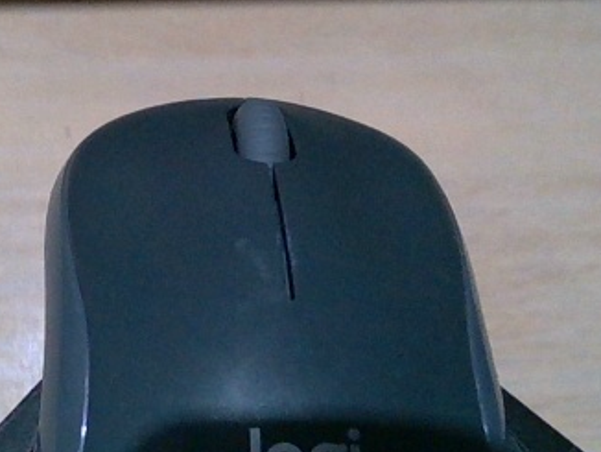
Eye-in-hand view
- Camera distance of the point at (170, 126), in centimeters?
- Approximately 10.3 cm.
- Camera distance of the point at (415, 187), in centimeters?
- Approximately 10.5 cm.
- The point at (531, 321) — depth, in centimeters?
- Approximately 15.1 cm.
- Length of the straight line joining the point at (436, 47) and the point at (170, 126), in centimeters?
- Approximately 10.6 cm.
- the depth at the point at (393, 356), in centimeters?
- Approximately 8.4 cm.
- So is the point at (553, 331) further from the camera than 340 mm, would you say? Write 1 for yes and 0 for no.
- 0
